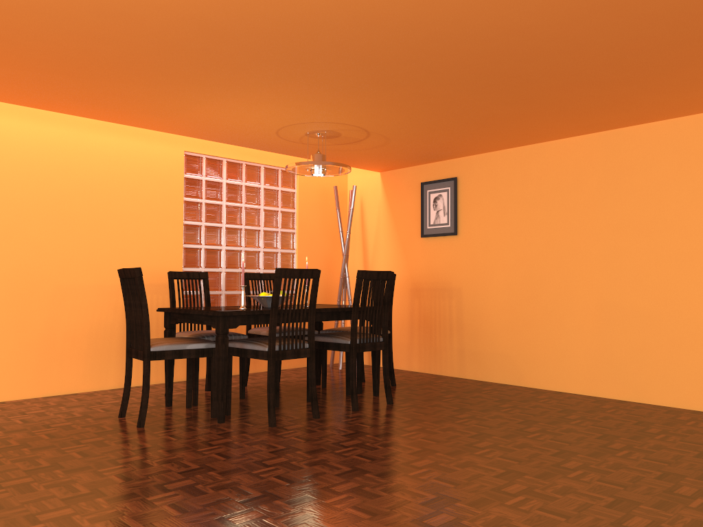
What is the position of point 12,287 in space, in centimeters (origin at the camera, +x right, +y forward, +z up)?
(-208, 374, -15)

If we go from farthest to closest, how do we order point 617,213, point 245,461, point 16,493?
point 617,213, point 245,461, point 16,493

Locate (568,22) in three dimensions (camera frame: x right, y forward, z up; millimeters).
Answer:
(824, 2316, 915)

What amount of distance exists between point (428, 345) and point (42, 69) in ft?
11.0

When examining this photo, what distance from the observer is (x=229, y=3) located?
2.17 meters

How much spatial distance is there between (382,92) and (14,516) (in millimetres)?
2420

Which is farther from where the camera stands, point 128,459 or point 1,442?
point 1,442

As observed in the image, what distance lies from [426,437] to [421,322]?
2.18 meters

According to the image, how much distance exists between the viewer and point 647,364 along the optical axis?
12.1 feet

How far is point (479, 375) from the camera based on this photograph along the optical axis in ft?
15.0

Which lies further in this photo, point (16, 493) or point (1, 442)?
point (1, 442)

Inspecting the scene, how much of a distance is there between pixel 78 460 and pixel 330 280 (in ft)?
10.7

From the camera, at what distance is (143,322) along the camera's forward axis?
10.1ft

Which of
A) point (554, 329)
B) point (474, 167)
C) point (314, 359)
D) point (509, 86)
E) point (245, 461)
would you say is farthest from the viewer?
point (474, 167)

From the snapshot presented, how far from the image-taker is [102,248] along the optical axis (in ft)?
13.5

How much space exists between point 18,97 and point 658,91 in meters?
3.37

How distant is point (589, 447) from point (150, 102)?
2823mm

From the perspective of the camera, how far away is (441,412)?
11.3 feet

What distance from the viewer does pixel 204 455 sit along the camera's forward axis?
2546 mm

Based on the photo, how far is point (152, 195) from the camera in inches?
172

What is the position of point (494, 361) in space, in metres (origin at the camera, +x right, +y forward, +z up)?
(1.05, 4.48, -0.73)

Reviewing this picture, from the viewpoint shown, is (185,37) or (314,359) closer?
(185,37)

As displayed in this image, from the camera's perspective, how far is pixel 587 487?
7.07 ft
